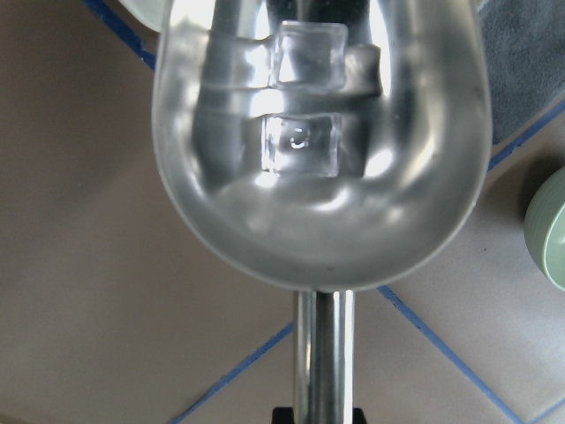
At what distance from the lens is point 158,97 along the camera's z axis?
133 mm

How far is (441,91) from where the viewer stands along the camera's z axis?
13.8cm

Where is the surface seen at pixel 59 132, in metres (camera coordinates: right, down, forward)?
(-0.156, -0.054, 0.284)

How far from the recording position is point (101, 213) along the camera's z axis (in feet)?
1.04

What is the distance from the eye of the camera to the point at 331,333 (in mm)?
110

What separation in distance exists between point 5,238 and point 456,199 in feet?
1.05

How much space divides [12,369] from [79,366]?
0.06 m

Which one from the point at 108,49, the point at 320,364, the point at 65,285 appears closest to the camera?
the point at 320,364

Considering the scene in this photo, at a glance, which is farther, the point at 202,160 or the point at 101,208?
the point at 101,208

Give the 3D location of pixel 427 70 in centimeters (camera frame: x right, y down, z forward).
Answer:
(4.9, -4.7, 13.8)

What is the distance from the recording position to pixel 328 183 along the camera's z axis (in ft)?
0.43

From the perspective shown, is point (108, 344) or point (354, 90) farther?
point (108, 344)

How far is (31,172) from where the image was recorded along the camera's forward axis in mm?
292

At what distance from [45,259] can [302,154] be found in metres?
0.28

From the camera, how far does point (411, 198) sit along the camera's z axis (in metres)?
0.13

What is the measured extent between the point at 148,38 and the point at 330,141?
19.6cm

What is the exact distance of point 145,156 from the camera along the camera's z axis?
0.30 meters

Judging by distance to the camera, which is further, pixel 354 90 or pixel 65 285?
pixel 65 285

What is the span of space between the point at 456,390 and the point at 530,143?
31.5cm

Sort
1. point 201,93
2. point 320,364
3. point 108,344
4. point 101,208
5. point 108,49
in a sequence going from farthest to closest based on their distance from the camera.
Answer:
point 108,344
point 101,208
point 108,49
point 201,93
point 320,364

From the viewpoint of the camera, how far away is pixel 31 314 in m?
0.34

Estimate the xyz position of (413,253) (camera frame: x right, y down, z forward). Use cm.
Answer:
(4.0, 1.3, 12.5)

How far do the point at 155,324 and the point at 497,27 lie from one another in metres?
0.37
